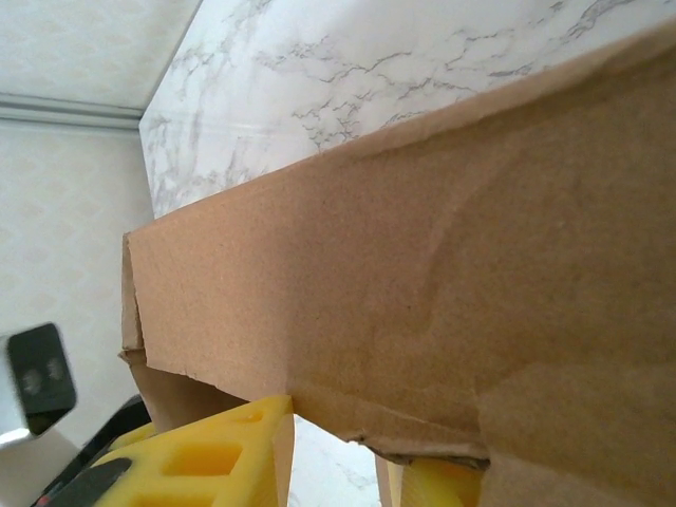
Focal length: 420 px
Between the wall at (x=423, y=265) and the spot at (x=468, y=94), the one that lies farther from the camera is the spot at (x=468, y=94).
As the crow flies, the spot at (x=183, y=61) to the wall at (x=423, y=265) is fifty-two centimetres.
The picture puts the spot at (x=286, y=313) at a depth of nine centimetres.
